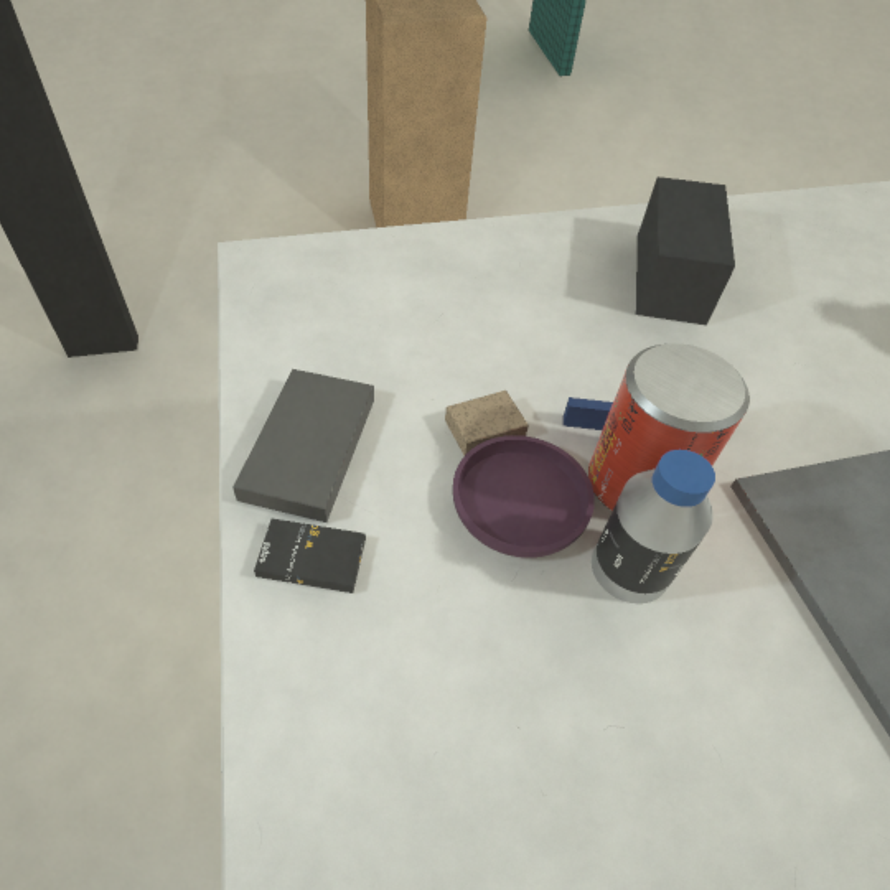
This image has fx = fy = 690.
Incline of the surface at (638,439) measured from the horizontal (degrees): 90
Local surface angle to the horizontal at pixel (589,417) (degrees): 89
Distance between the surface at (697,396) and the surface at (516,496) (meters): 0.141
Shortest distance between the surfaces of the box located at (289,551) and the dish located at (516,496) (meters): 0.066
